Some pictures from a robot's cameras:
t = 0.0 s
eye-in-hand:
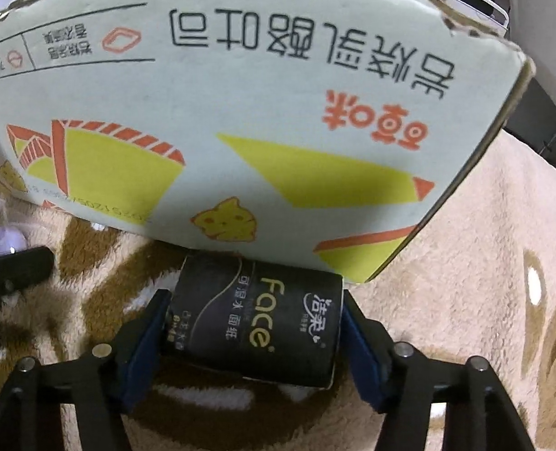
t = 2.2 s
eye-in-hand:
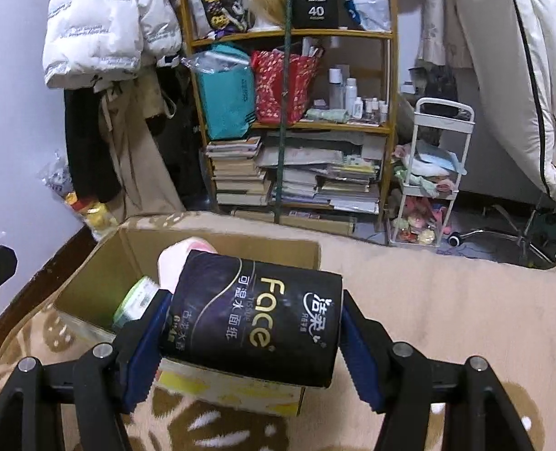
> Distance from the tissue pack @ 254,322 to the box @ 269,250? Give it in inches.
about 7.7 inches
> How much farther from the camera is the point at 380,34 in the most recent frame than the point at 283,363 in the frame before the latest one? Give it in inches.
22.8 inches
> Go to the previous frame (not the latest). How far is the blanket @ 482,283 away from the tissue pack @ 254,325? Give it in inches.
about 5.6 inches
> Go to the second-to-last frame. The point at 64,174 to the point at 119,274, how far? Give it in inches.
about 2.1 inches
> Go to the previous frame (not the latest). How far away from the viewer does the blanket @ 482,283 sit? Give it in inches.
about 5.4 inches
